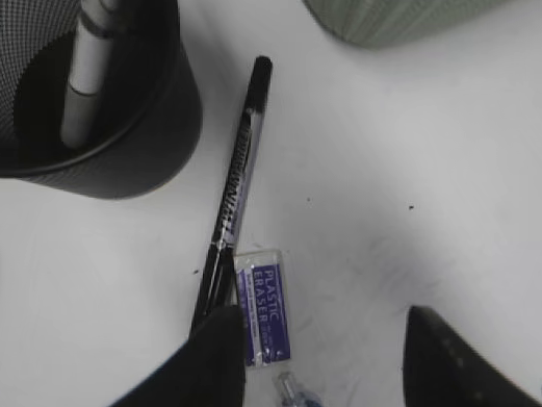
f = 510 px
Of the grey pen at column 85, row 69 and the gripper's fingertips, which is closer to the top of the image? The grey pen at column 85, row 69 is nearer the top of the image than the gripper's fingertips.
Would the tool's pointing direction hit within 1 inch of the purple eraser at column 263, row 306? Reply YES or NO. NO
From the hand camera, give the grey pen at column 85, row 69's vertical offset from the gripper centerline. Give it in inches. Nudge it 2.3 inches up.
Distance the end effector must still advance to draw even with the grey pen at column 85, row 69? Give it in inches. I'd say 2.7 inches.
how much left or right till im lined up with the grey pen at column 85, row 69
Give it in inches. Close to 3.0 inches to the left.
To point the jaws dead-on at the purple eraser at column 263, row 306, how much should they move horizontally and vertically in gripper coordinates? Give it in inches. It's 1.0 inches to the left and 1.8 inches down.
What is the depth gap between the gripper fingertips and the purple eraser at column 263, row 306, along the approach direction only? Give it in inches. 3.7 inches or so.
